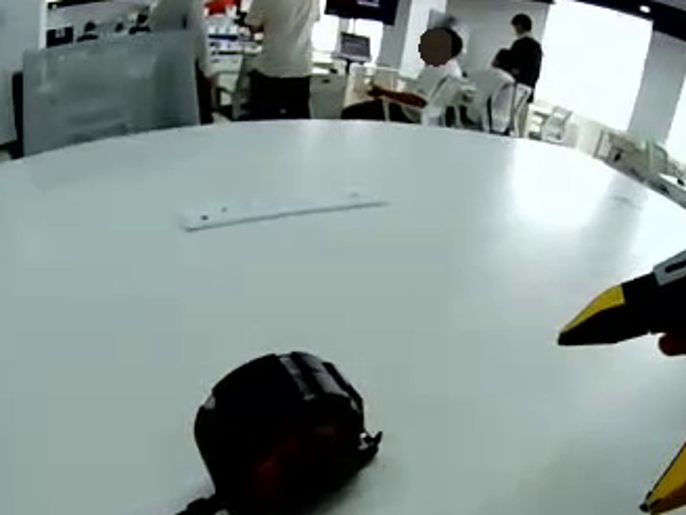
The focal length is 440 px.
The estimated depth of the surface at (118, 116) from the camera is 1.058 m.
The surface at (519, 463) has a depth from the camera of 0.250 m.
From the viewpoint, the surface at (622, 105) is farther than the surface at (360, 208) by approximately 3.565 m.
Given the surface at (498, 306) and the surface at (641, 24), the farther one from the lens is the surface at (641, 24).
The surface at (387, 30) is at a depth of 5.817 m.
